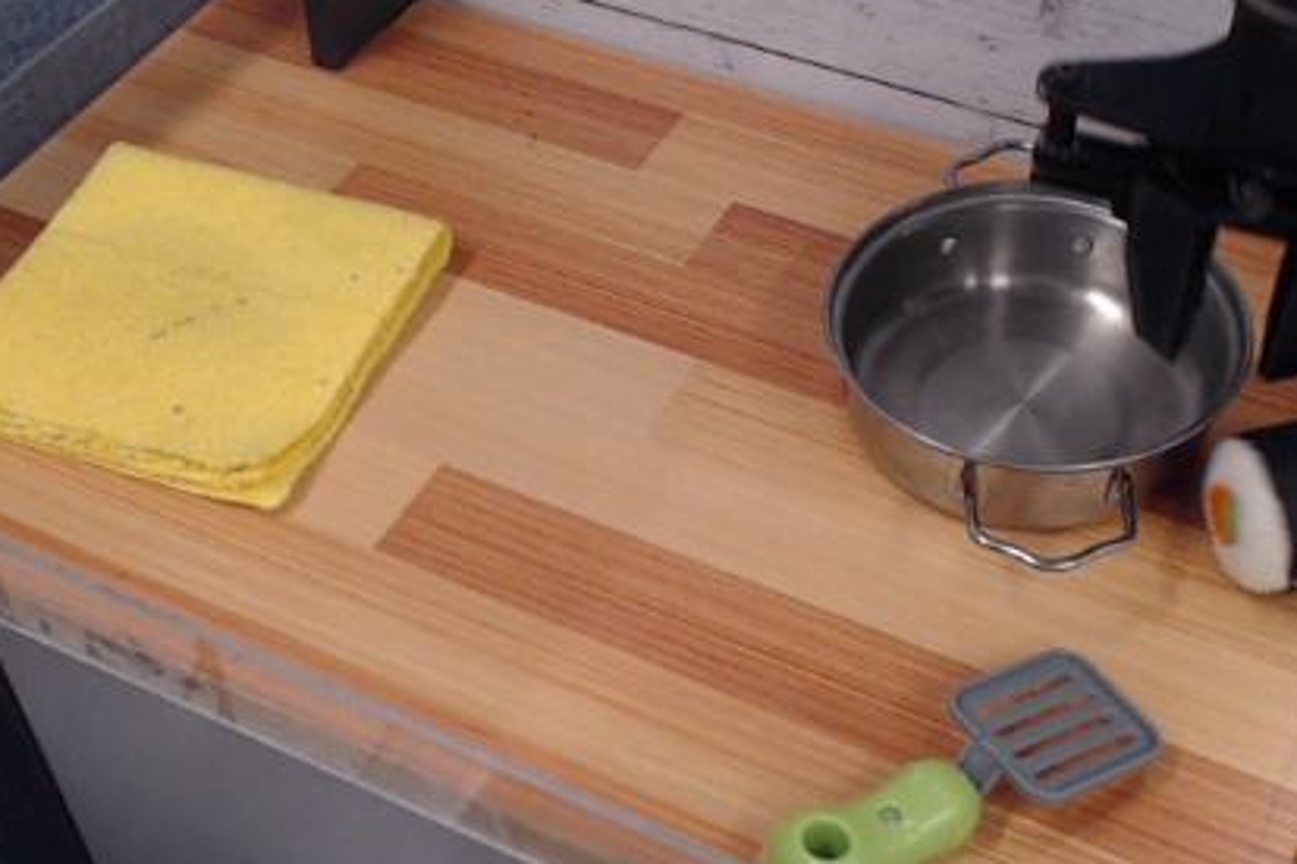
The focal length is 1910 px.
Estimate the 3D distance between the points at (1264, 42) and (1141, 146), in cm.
5.5
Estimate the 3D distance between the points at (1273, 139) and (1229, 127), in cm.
0.9
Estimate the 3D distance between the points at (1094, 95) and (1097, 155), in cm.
1.8
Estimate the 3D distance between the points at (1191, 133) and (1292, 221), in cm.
3.3
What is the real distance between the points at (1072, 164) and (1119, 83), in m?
0.022
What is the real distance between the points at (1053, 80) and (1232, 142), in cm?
4.1
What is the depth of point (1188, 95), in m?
0.405
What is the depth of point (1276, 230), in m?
0.414
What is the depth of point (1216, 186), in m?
0.413
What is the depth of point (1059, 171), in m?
0.425
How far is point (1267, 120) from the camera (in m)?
0.384
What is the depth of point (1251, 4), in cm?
35.8
